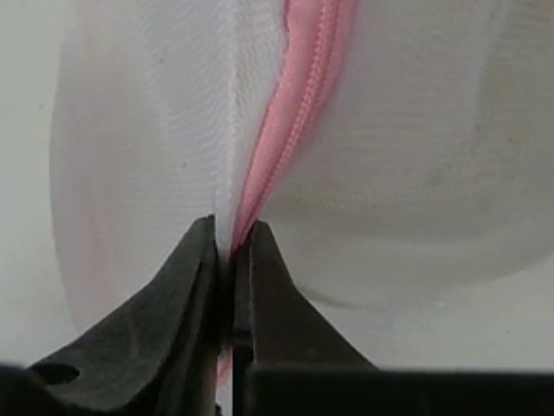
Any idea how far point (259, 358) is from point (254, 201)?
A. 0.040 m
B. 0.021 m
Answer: A
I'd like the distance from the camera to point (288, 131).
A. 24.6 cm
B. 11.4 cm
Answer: B
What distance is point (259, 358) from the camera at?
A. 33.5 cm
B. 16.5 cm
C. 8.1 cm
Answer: C
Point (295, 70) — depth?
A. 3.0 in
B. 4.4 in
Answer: B
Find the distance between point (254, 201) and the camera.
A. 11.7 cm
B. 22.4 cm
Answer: A
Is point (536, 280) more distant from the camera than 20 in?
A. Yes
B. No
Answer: B
